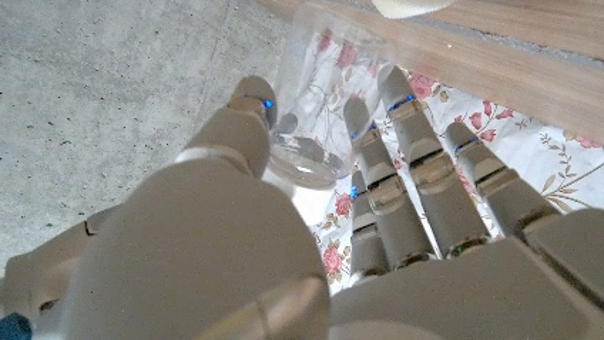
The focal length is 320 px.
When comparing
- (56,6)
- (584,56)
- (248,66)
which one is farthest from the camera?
(248,66)

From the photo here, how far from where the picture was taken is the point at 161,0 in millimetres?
710

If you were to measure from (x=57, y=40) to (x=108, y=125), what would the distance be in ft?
0.53

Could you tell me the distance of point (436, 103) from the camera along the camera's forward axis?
21.74 inches

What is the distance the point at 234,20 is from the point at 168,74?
18.8 cm

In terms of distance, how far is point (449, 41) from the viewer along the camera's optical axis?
0.30 m

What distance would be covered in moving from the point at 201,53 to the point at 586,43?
754 mm

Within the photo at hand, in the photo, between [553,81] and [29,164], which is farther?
[29,164]

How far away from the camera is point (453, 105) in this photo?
1.723ft

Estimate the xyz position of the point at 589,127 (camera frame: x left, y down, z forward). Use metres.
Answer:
(-0.326, -0.045, 0.315)

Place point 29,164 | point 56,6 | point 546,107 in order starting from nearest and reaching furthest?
point 546,107 < point 56,6 < point 29,164

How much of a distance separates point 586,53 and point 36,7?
2.572 feet

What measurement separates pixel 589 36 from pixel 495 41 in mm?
86

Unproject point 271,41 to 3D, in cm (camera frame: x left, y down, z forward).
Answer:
(7.1, -30.3, 86.5)

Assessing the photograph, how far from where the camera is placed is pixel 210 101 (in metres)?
0.85

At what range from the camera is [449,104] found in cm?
53.1

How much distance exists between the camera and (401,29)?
35.3cm

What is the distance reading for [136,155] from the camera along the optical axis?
2.662 feet

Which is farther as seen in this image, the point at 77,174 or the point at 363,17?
the point at 77,174

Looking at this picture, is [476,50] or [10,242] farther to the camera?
[10,242]

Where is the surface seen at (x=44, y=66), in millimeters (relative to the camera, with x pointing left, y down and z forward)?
(453, -169, 666)

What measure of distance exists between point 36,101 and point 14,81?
3.9 cm

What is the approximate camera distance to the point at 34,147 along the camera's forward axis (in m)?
0.71
